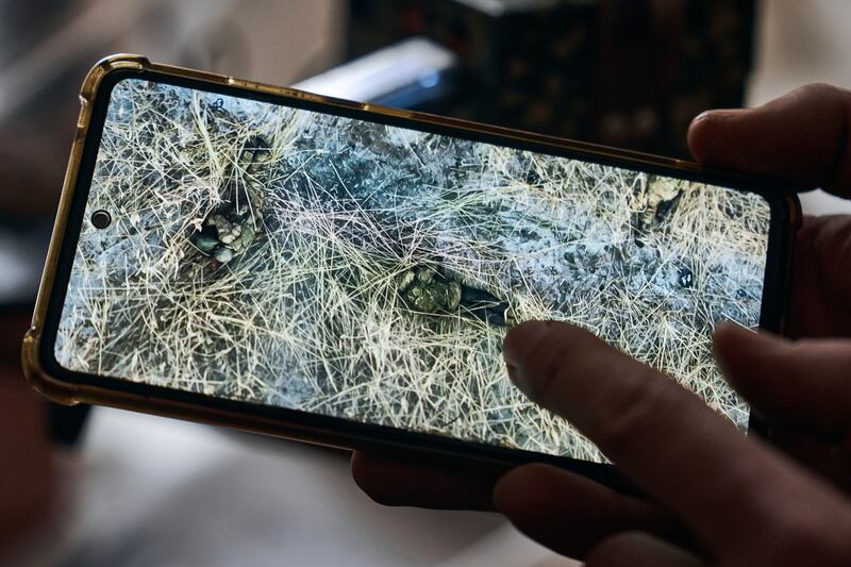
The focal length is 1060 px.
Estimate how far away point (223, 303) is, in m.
0.230
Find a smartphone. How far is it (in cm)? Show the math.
Position in the image: (380, 268)
Edges: (50, 247), (784, 289)
Apparent span = sqrt((784 - 50)^2 + (289 - 247)^2) = 735 px
True span ≈ 16.2 cm
Depth = focal length * true span / apparent span = 1060 * 16.2 / 735 = 23.4 cm
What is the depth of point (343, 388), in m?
0.230
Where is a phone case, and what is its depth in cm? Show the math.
Position in the image: (320, 432)
Edges: (44, 283), (788, 272)
Apparent span = sqrt((788 - 44)^2 + (283 - 272)^2) = 744 px
True span ≈ 16.0 cm
Depth = focal length * true span / apparent span = 1060 * 16.0 / 744 = 22.8 cm
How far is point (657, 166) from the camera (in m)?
0.243
